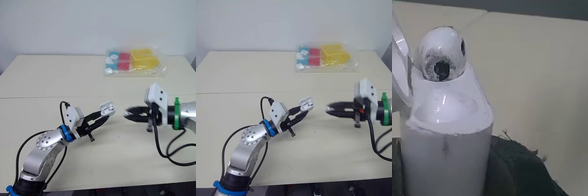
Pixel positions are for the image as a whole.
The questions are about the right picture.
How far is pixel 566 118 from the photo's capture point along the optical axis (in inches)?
13.28

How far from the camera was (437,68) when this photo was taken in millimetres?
81

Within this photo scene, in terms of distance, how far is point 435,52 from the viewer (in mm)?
81

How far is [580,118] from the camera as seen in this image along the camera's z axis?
0.34 meters

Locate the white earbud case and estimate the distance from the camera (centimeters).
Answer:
[442,146], 7.5 centimeters

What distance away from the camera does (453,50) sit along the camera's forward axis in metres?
0.08

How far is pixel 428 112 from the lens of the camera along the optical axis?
2.99 inches

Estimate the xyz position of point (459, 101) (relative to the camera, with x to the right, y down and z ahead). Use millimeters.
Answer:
(-6, 1, 79)

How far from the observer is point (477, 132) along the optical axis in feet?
0.25

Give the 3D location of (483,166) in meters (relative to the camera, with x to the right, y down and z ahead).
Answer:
(-0.002, 0.015, 0.083)

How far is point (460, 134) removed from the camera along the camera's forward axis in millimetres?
75
